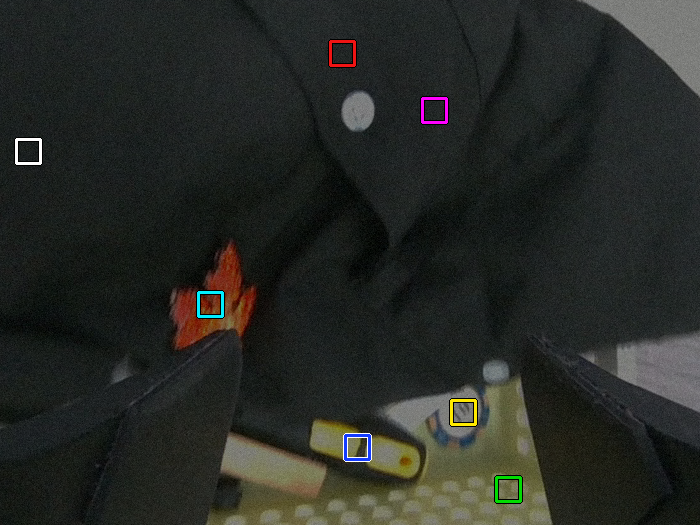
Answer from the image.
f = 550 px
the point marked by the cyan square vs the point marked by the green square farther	point marked by the green square
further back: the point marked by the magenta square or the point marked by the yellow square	point marked by the yellow square
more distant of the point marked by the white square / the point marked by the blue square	point marked by the blue square
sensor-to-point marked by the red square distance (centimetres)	16
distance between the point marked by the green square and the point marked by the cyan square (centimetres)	16
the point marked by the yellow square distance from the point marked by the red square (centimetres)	20
